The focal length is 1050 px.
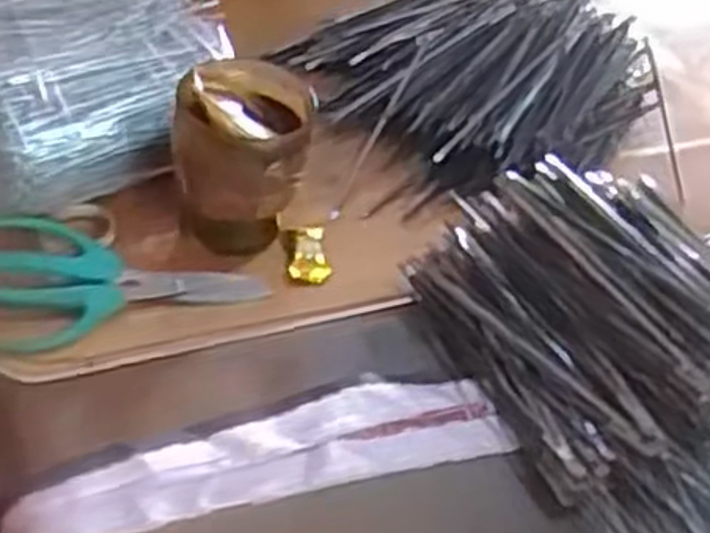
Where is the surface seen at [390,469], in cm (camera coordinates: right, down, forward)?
(1.8, 11.0, 59.5)

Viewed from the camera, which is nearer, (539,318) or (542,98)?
(539,318)

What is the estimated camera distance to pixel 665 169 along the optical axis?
86.4 cm

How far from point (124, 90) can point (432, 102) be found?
241 millimetres

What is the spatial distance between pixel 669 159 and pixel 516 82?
0.493 feet

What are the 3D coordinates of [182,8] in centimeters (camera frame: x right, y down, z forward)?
(-13.1, -19.6, 77.9)

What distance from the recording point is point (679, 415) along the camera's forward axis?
1.927 ft

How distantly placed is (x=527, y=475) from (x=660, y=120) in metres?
0.410

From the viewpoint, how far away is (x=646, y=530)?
1.895ft

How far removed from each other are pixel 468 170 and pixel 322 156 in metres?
0.109

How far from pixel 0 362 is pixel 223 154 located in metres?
0.181

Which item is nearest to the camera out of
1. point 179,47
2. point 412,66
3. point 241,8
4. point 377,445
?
point 377,445

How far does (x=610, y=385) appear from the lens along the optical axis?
2.010ft

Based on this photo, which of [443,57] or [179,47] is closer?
[179,47]

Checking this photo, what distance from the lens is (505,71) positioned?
826 millimetres

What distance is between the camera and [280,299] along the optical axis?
2.257 ft

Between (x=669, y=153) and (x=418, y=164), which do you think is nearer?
(x=418, y=164)

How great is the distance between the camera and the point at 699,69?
1.030 metres

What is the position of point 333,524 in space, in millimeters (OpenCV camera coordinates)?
(-12, 135, 574)

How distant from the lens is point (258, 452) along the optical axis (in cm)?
57.9

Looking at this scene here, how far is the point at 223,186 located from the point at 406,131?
0.200 metres

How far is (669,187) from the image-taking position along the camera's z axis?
2.817ft

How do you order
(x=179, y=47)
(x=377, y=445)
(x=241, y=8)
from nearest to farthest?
1. (x=377, y=445)
2. (x=179, y=47)
3. (x=241, y=8)
